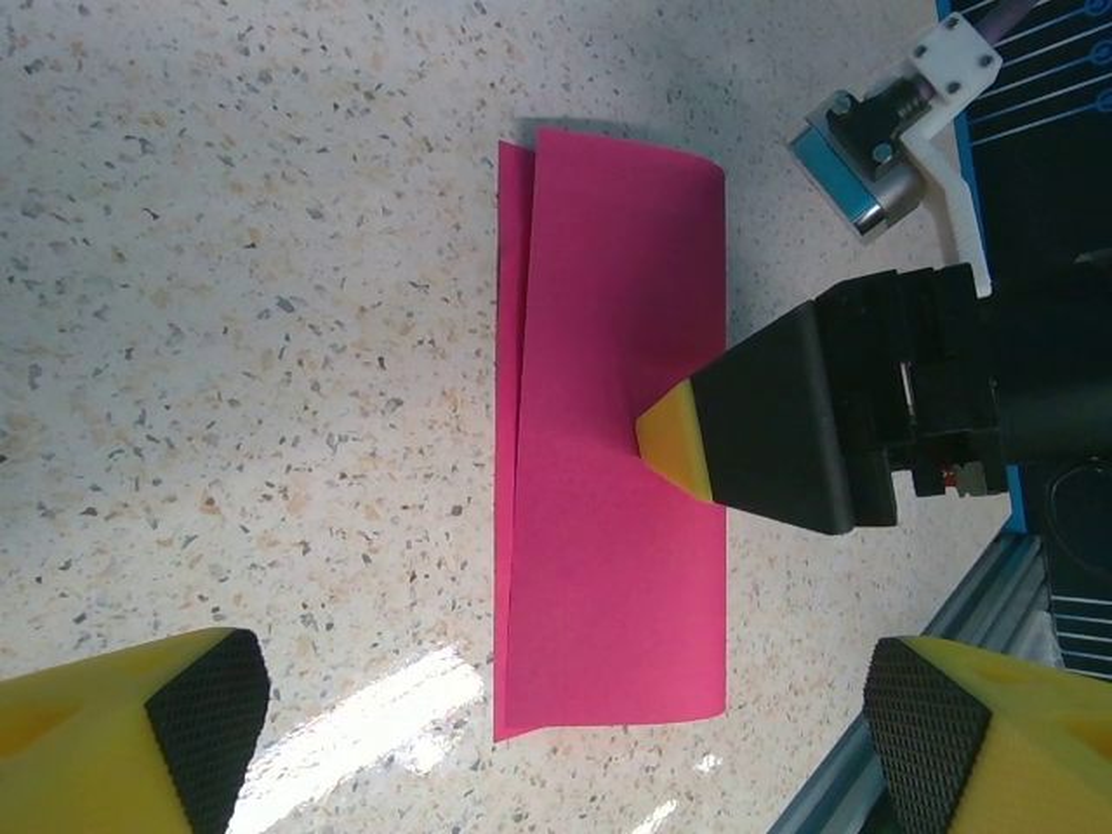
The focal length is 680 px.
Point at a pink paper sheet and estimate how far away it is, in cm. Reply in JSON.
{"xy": [612, 598], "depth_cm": 23.2}
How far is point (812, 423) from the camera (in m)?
0.173
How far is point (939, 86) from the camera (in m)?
0.197
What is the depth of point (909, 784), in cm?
8.2
